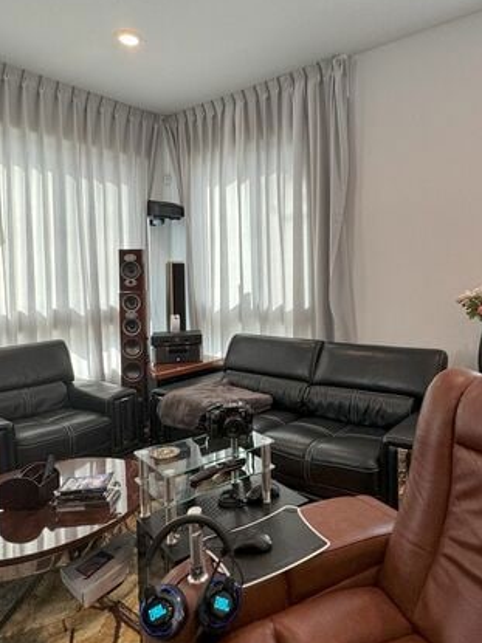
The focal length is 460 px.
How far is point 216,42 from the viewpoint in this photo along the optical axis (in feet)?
10.2

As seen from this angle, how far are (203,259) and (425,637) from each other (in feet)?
12.1

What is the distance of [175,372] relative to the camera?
3737 millimetres

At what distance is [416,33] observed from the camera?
2872mm

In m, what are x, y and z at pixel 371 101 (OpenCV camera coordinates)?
(0.96, -1.61, 3.17)

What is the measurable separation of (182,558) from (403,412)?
152 centimetres

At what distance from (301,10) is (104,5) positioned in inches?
45.0

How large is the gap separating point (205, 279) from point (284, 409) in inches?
67.7

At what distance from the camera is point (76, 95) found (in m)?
3.96

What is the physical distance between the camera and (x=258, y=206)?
12.8ft

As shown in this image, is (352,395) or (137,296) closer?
(352,395)

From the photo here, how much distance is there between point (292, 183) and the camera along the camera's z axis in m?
3.60

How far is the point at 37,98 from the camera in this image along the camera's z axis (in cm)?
376

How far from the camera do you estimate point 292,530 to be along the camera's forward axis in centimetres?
141

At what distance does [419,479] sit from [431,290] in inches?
79.6

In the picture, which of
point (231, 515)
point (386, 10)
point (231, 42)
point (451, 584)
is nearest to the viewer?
point (451, 584)

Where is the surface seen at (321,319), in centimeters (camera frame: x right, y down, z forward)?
(64, -2, 354)

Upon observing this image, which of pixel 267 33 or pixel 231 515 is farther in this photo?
pixel 267 33

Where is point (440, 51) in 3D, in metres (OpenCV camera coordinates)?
(1.32, -1.78, 2.78)

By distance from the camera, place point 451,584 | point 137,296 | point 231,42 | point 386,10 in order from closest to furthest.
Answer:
point 451,584, point 386,10, point 231,42, point 137,296

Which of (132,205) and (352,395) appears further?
(132,205)

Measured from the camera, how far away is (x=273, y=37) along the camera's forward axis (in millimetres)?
3006

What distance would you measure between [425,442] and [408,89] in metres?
2.66
